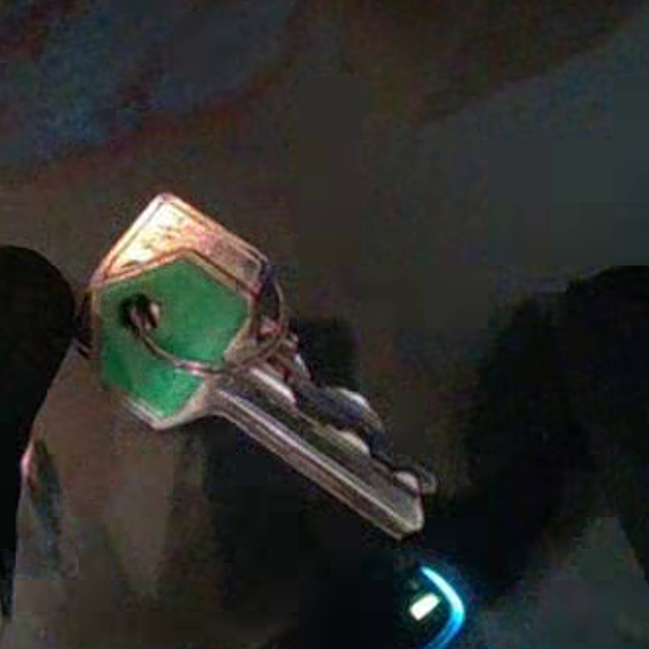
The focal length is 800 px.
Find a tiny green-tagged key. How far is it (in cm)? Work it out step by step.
Pixel: (193, 341)
Edges: (106, 256), (421, 522)
Size in pixels = sqrt((421 - 106)^2 + (522 - 256)^2) = 412 px
Actual size: about 5.6 cm
Depth = focal length * actual size / size in pixels = 800 * 5.6 / 412 = 10.9 cm
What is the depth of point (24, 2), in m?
0.134
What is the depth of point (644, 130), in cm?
12.2
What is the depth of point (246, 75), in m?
0.128
